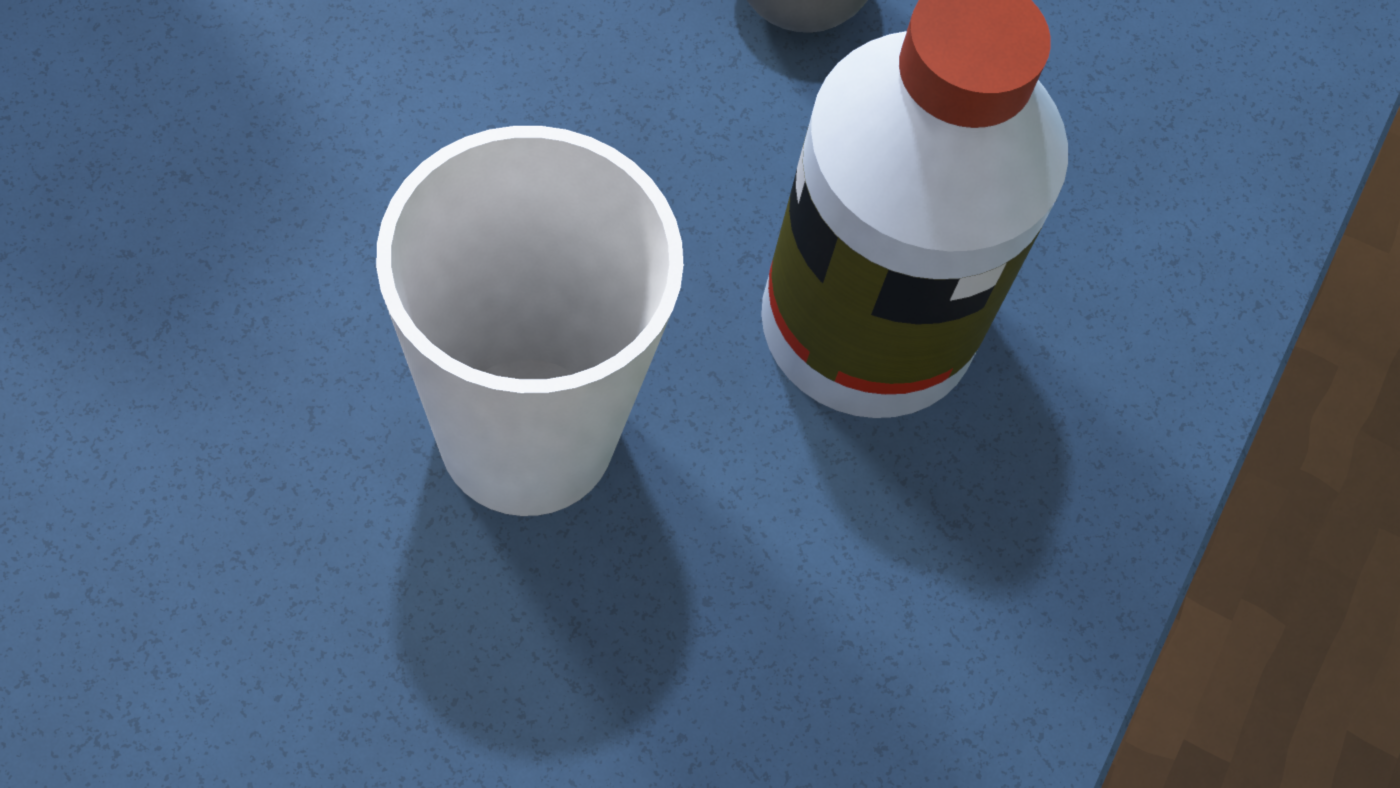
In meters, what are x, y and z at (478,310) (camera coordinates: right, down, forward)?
(-0.055, -0.021, 0.454)

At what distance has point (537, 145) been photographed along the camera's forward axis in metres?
0.405

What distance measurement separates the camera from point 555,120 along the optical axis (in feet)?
1.701

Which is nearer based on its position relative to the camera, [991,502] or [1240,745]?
[991,502]

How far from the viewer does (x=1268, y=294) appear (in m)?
0.517

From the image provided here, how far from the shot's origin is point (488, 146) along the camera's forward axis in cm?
40.3

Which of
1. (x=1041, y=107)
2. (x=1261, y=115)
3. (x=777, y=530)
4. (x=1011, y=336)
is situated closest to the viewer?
(x=1041, y=107)

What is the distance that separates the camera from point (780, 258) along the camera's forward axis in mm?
464

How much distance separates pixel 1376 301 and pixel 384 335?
1.278m

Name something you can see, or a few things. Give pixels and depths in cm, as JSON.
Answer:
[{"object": "bottle", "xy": [914, 206], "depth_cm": 40.2}]

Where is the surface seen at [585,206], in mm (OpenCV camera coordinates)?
(-26, -43, 420)

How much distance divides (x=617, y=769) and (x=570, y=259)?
124mm

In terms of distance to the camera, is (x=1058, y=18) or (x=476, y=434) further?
(x=1058, y=18)

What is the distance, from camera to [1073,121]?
1.757 feet

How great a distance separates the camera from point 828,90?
1.371 feet

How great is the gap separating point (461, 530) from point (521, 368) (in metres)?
0.047

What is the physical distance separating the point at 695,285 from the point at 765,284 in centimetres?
1.9

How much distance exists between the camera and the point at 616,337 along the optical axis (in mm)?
448
